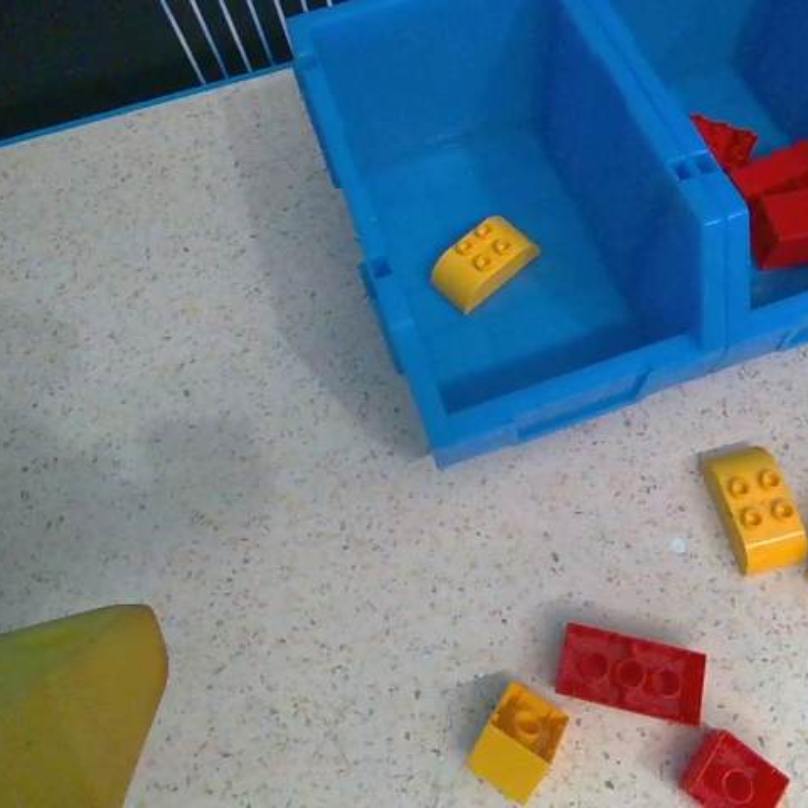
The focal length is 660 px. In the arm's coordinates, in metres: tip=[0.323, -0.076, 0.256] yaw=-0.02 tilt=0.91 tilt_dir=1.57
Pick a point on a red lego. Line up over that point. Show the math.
Red lego: pixel (645, 677)
Spot straight below the gripper: (498, 689)
Gap right in the image ≈ 0.067 m
Gap up in the image ≈ 0.005 m
Image right, in the arm's axes = (cos(yaw), sin(yaw)) = (cos(-0.02), sin(-0.02)) = (1.000, -0.020)
Image up, in the arm's axes = (-sin(yaw), cos(yaw)) = (0.020, 1.000)
Move = gap right × image right + gap up × image up = 0.067 × (1.000, -0.020) + 0.005 × (0.020, 1.000) = (0.067, 0.004) m
Goal = tip + move = (0.323, -0.076) + (0.067, 0.004) = (0.390, -0.072) m
Length of the move = √(0.067² + 0.004²) = 0.067 m
Lined up to begin with (within 0.02 m)? 0.067 ≥ 0.02, so no
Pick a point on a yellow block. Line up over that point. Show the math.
Yellow block: pixel (746, 483)
Spot straight below the gripper: (498, 689)
Gap right in the image ≈ 0.125 m
Gap up in the image ≈ 0.096 m
Image right, in the arm's axes = (cos(yaw), sin(yaw)) = (cos(-0.02), sin(-0.02)) = (1.000, -0.020)
Image up, in the arm's axes = (-sin(yaw), cos(yaw)) = (0.020, 1.000)
Move = gap right × image right + gap up × image up = 0.125 × (1.000, -0.020) + 0.096 × (0.020, 1.000) = (0.127, 0.093) m
Goal = tip + move = (0.323, -0.076) + (0.127, 0.093) = (0.450, 0.017) m
Length of the move = √(0.127² + 0.093²) = 0.157 m
Lined up to begin with (within 0.02 m)? 0.157 ≥ 0.02, so no
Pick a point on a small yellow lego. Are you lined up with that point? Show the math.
Small yellow lego: pixel (495, 251)
Spot straight below the gripper: (498, 689)
Gap right in the image ≈ -0.001 m
Gap up in the image ≈ 0.237 m
Image right, in the arm's axes = (cos(yaw), sin(yaw)) = (cos(-0.02), sin(-0.02)) = (1.000, -0.020)
Image up, in the arm's axes = (-sin(yaw), cos(yaw)) = (0.020, 1.000)
Move = gap right × image right + gap up × image up = -0.001 × (1.000, -0.020) + 0.237 × (0.020, 1.000) = (0.004, 0.237) m
Goal = tip + move = (0.323, -0.076) + (0.004, 0.237) = (0.327, 0.161) m
Length of the move = √(0.004² + 0.237²) = 0.237 m
Lined up (within 0.02 m)? 0.237 ≥ 0.02, so no
